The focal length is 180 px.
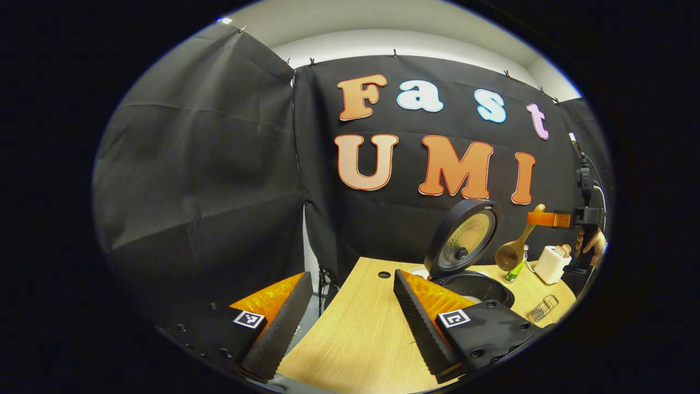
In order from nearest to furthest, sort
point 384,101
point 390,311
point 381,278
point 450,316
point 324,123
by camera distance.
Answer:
point 450,316
point 390,311
point 381,278
point 384,101
point 324,123

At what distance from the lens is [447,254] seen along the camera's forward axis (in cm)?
39.7

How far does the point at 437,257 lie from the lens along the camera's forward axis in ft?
1.219

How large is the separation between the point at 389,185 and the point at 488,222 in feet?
1.777

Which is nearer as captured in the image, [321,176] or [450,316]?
[450,316]

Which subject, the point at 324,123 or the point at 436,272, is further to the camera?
the point at 324,123

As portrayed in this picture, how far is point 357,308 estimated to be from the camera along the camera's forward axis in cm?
47.1

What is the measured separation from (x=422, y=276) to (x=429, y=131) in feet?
2.525

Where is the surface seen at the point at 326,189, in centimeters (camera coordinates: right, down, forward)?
(-14.1, -6.7, 104.2)

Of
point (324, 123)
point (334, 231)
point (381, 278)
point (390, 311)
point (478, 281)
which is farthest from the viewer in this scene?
point (334, 231)

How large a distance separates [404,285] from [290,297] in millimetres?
85

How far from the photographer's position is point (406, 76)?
71.4 cm

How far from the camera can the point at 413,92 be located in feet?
2.371

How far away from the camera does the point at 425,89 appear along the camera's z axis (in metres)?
0.697

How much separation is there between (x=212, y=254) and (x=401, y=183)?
881 mm

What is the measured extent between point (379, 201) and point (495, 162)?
0.675m

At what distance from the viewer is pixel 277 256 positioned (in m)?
0.812

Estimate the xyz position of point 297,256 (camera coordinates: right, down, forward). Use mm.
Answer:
(-325, 404, 1008)

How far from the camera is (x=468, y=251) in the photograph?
41.4 cm

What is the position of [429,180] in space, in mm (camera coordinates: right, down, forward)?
(382, -104, 771)

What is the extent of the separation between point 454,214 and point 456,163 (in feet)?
1.699

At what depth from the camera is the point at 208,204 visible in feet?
1.460

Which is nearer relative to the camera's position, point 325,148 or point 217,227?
point 217,227
